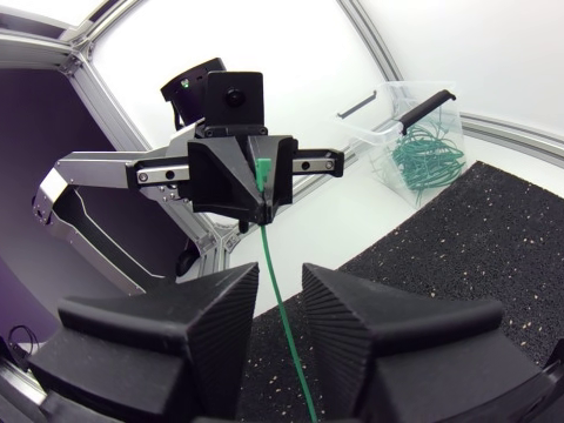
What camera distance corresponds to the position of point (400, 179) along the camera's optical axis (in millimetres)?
430

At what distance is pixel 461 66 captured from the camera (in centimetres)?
41.8

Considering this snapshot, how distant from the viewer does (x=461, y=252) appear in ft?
1.003

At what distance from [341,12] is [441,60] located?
0.323 meters

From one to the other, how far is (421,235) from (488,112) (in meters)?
0.353

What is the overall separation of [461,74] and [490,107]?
99 mm

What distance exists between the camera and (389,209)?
19.48 inches

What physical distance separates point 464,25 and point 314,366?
2.084 ft

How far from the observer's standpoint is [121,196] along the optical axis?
4.286 ft

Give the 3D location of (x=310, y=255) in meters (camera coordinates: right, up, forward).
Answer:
(0.058, -0.090, 0.536)

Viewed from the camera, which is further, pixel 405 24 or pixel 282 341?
pixel 405 24

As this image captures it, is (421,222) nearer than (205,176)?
No

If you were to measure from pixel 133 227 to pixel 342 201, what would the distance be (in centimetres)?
120.6

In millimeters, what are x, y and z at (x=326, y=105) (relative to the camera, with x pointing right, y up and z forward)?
(124, 298, 702)

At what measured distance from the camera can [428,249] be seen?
349 mm

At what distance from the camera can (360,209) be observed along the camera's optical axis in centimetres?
55.7

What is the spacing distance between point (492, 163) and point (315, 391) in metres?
0.490

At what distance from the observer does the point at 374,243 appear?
1.424ft

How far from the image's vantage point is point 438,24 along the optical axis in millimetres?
383

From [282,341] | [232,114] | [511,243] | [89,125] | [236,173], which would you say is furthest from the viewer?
[89,125]

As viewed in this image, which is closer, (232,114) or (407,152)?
(232,114)

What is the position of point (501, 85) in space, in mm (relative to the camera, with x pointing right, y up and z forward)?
(428, 239, 344)

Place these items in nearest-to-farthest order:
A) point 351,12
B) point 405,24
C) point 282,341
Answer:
point 282,341 < point 405,24 < point 351,12
